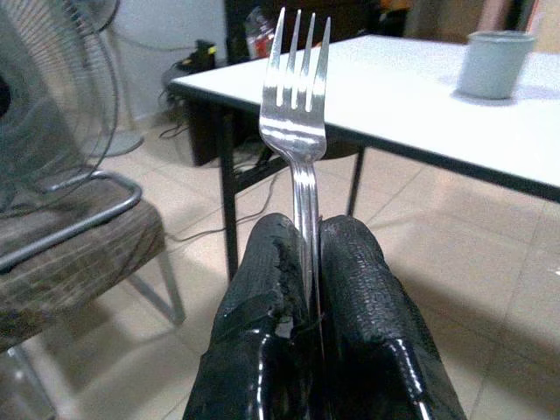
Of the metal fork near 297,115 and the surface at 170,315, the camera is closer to the metal fork near 297,115.
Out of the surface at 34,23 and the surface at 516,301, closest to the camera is the surface at 34,23.
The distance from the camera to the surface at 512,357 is 87.3 cm.
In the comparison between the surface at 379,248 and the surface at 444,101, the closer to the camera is the surface at 379,248.
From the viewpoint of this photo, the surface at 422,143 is 39.6 cm away.
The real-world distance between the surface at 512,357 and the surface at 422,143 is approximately 77.2 cm.
